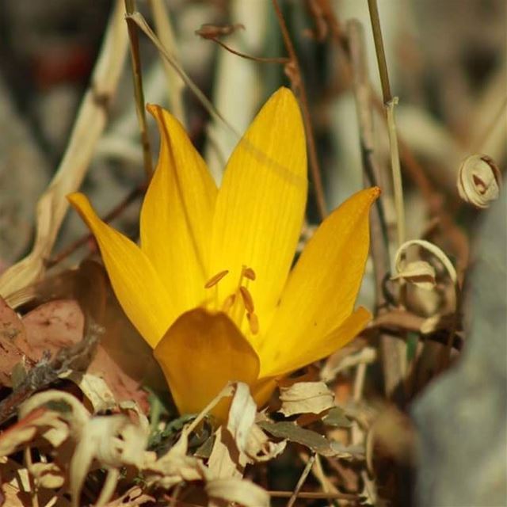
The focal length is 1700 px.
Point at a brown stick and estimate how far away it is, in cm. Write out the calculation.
Position in the image: (379, 214)
Opposite edges: (353, 20), (398, 401)
Size in pixels = sqrt((398 - 353)^2 + (401 - 20)^2) = 384 px
Actual size ≈ 6.7 cm
Distance = focal length * actual size / size in pixels = 1700 * 6.7 / 384 = 29.7 cm
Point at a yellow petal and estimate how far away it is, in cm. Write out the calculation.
Position in the image: (263, 202)
Opposite edges: (261, 330), (282, 88)
Size in pixels = sqrt((282 - 261)^2 + (330 - 88)^2) = 243 px
Actual size ≈ 3.9 cm
Distance = focal length * actual size / size in pixels = 1700 * 3.9 / 243 = 27.3 cm
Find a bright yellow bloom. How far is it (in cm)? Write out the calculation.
Position in the image: (238, 261)
Opposite edges: (197, 411), (278, 90)
Size in pixels = sqrt((278 - 197)^2 + (411 - 90)^2) = 331 px
Actual size ≈ 5.1 cm
Distance = focal length * actual size / size in pixels = 1700 * 5.1 / 331 = 26.2 cm
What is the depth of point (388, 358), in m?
0.29
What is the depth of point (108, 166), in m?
0.38
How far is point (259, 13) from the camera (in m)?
0.37
